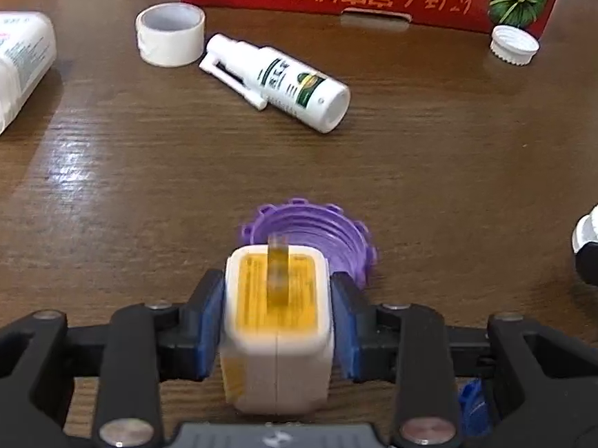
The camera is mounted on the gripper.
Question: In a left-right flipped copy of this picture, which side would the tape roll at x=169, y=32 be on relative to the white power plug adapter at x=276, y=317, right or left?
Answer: right

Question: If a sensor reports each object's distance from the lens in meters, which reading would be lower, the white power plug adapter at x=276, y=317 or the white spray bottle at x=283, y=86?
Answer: the white power plug adapter

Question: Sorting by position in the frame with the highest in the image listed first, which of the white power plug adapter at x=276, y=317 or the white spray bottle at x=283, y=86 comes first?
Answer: the white spray bottle

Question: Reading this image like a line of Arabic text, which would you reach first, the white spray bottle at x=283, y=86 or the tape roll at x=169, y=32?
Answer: the white spray bottle

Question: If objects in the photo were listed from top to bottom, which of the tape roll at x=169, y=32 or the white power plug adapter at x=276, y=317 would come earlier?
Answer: the tape roll

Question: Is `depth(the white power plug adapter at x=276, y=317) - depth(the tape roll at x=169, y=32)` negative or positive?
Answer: negative

